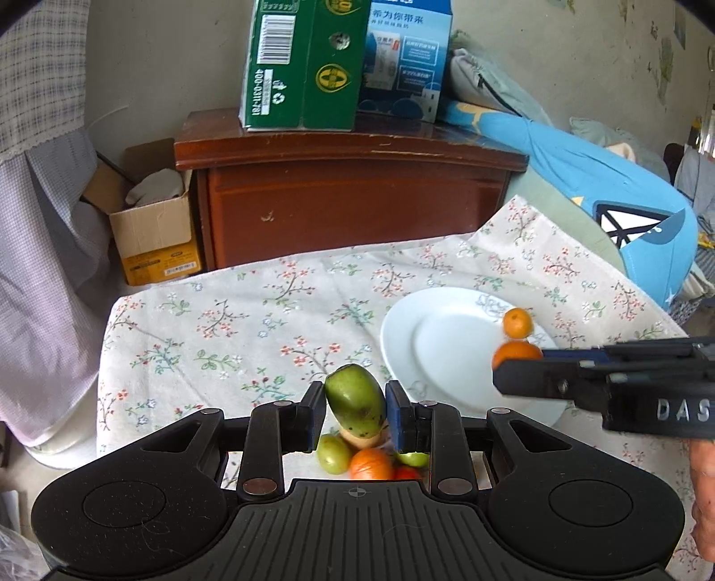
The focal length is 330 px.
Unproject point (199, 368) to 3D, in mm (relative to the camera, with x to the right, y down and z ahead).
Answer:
(-142, 53, 270)

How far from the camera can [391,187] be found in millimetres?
396

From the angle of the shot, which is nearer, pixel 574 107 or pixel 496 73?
pixel 496 73

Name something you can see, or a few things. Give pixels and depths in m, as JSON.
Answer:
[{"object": "green fruit", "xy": [355, 400], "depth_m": 0.141}, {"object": "cardboard box", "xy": [152, 233], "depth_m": 0.406}, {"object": "blue box", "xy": [402, 58], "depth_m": 0.470}, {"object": "floral cloth", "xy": [250, 322], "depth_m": 0.326}, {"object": "green box", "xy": [304, 67], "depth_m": 0.255}, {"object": "brown wooden cabinet", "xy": [349, 197], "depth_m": 0.381}]

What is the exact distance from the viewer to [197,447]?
2.85 inches

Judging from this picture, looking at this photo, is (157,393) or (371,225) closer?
(157,393)

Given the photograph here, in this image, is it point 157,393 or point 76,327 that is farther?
point 76,327

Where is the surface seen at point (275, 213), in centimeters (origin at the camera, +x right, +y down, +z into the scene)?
(-9.2, -10.6, 35.4)

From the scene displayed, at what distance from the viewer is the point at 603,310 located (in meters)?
0.369

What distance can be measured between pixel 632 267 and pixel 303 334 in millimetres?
414

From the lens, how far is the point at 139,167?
552 millimetres

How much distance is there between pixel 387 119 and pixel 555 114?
0.809 metres

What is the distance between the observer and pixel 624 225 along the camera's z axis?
1.058 feet

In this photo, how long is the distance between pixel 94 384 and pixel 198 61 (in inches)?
25.03

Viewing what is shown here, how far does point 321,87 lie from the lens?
0.274m

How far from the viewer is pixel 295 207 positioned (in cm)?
36.0

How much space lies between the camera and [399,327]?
0.327 metres

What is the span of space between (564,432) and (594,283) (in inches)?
9.27
